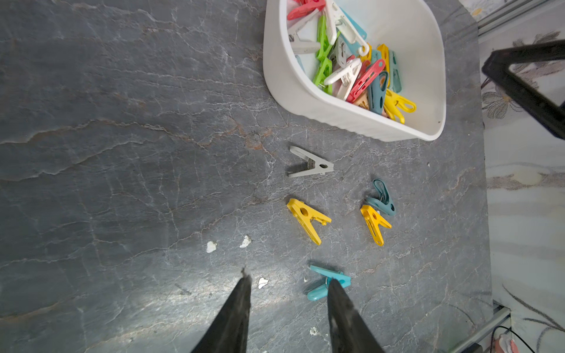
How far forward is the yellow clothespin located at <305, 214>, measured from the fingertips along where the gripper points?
102 millimetres
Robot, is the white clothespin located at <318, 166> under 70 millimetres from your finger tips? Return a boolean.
False
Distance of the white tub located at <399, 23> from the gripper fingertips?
327 millimetres
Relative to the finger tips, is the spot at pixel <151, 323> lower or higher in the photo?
Lower
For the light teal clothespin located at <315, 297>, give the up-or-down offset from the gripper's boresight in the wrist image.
110 millimetres down
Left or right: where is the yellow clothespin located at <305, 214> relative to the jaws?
Right
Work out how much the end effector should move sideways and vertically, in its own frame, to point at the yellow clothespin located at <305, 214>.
19 millimetres right, then 38 millimetres down
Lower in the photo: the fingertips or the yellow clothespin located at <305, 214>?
The fingertips
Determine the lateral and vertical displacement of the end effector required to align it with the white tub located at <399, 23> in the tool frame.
149 millimetres right, then 137 millimetres up
